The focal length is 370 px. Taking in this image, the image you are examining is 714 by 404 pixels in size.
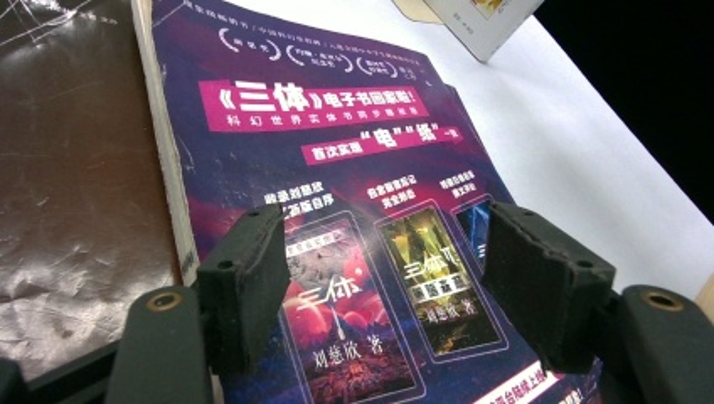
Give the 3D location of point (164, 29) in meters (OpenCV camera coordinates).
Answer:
(-0.075, -0.067, 0.141)

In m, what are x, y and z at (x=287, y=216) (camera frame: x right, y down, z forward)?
(-0.025, 0.005, 0.133)

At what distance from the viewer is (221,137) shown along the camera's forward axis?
0.134m

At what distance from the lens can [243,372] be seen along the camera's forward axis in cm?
7.0

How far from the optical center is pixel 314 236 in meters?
0.134

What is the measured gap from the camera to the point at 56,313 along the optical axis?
0.327 ft

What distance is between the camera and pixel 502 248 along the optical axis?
0.092 meters

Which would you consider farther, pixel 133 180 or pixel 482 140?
pixel 482 140

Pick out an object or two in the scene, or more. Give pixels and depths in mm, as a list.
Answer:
- purple magazine (337, 169): 157 mm
- dark book (68, 169): 120 mm

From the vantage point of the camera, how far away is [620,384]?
0.062 metres

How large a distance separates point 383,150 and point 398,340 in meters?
0.089

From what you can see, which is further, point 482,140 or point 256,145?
point 482,140

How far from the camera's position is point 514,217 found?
0.294 ft

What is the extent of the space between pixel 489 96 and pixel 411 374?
26.2cm

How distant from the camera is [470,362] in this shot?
136 mm

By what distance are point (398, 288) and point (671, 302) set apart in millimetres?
88

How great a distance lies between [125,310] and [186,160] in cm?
4.9

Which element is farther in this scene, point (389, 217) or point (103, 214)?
point (389, 217)
